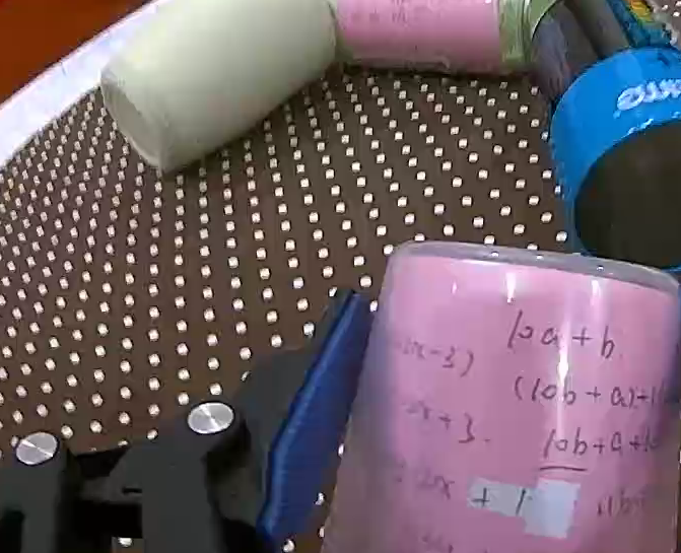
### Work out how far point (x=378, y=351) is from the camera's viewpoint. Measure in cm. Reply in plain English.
From the lens, point (x=378, y=351) is about 11.2cm away.

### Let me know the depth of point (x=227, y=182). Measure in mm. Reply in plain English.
Relative to the camera, point (x=227, y=182) sits at a depth of 285mm.

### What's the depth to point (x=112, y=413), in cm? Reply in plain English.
Point (x=112, y=413) sits 20.5cm from the camera.

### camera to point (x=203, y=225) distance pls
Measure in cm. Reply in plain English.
The distance from the camera to point (x=203, y=225) is 26.5cm.

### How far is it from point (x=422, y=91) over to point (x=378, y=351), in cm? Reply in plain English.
The distance of point (x=422, y=91) from point (x=378, y=351) is about 21.8cm.

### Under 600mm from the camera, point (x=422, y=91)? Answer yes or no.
yes

